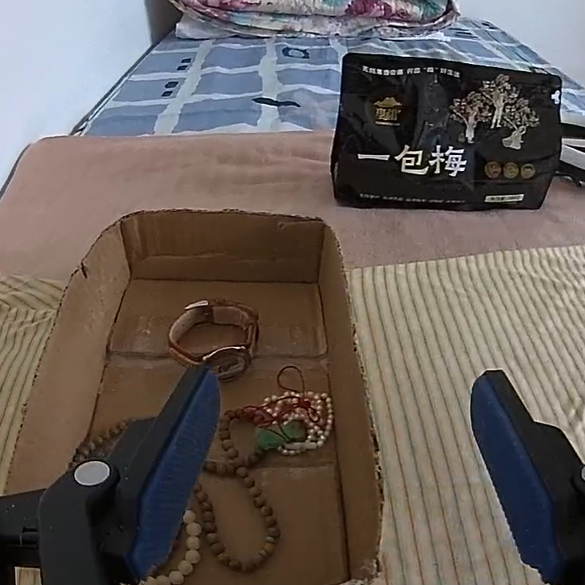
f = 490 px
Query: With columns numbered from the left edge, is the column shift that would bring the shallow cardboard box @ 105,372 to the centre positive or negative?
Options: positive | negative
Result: positive
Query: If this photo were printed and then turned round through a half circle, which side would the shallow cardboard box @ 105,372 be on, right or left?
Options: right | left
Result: right
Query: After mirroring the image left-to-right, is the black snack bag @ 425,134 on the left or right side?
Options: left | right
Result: left
